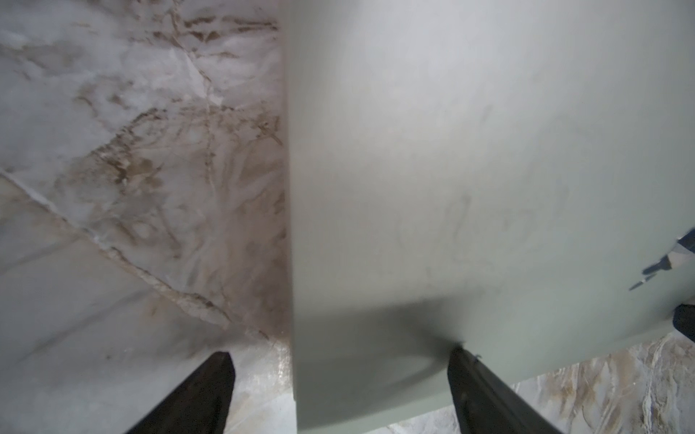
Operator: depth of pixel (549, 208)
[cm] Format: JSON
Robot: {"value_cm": 6.3}
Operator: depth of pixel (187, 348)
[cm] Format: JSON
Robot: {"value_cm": 12.8}
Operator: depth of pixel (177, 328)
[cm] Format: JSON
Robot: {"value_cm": 12.7}
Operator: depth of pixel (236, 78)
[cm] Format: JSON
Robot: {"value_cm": 13.5}
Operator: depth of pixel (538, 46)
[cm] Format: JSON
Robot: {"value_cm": 4.6}
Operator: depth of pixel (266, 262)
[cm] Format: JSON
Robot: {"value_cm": 13.9}
